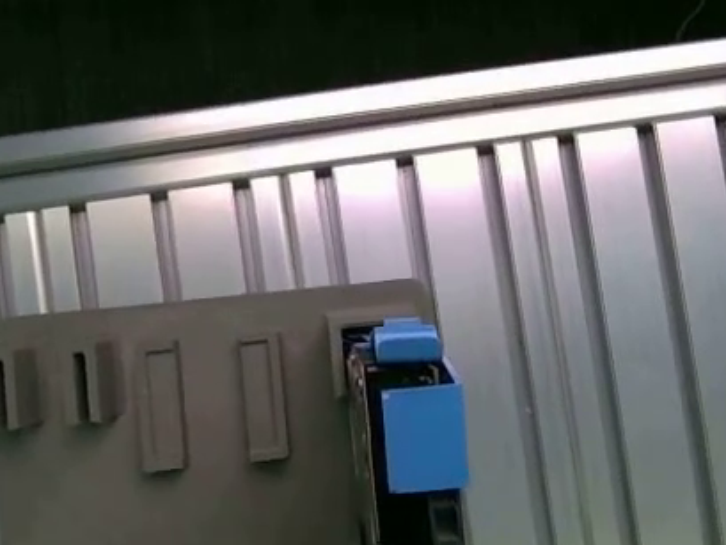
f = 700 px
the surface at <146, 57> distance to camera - 114.5 centimetres
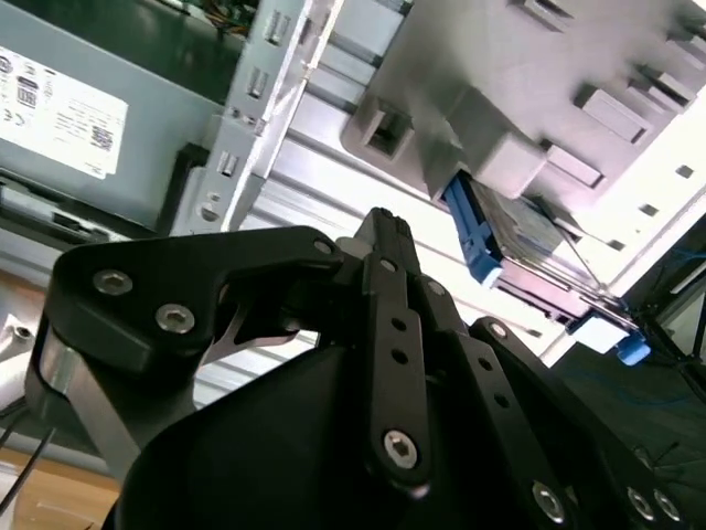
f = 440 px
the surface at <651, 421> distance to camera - 169.3 centimetres
